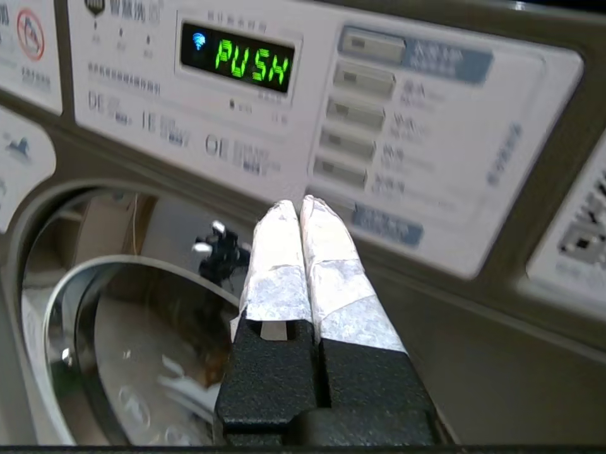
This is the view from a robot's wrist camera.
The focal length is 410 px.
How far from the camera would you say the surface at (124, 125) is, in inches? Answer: Approximately 10.9 inches
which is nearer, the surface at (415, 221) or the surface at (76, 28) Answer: The surface at (415, 221)
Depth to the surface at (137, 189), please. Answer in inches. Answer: Approximately 11.8 inches
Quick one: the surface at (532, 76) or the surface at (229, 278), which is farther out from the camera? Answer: The surface at (229, 278)
